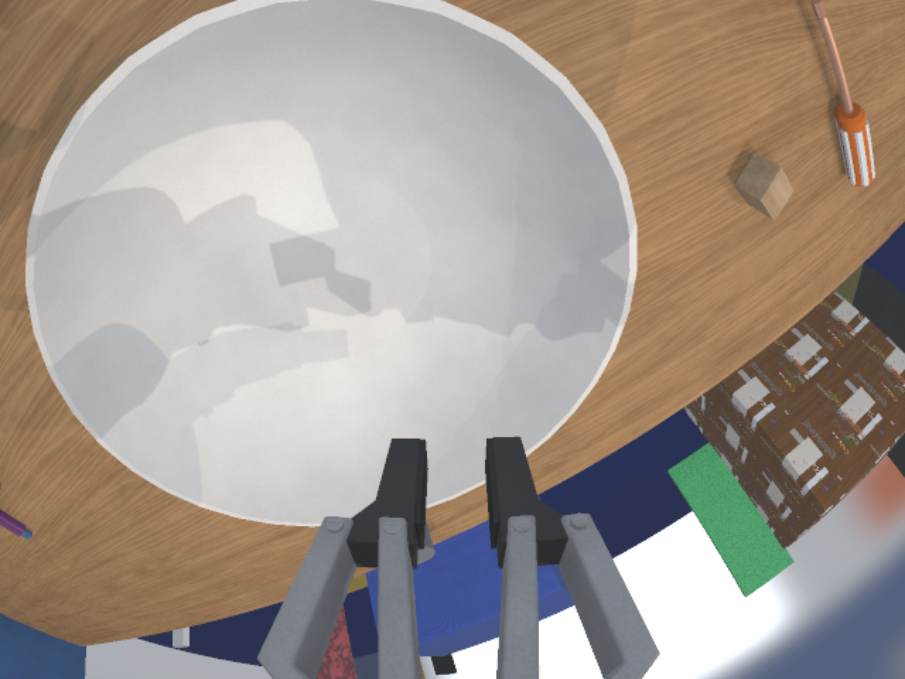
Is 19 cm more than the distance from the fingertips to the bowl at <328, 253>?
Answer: Yes.
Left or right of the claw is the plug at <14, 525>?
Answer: Left.
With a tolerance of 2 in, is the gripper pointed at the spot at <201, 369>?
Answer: No.
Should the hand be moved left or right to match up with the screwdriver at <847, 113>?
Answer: Right.
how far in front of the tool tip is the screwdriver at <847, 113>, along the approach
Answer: 0.111 m.
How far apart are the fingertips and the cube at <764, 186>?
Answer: 0.200 m.
